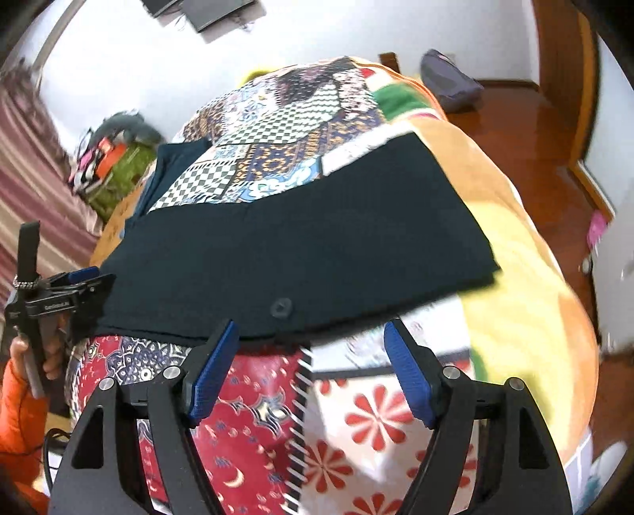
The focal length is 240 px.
Query: Find the distance between the point at (258, 226) and the pants at pixel (286, 241). I need it in inches. Digits only.
Result: 1.8
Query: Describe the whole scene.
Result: A room is seen from a gripper-mounted camera, with a dark folded garment spread over patchwork-patterned bedding. At the left, a hand in an orange sleeve holds another black device, near a striped curtain and a pile of colorful items. A reddish-brown floor and a wooden door frame are visible on the right.
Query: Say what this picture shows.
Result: A folded dark garment lies on a colorful patterned bedspread, with black gripper jaws with blue pads in the foreground.
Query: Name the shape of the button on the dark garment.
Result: The button is round.
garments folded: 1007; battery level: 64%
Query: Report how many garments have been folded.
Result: 1007 garments have been folded.
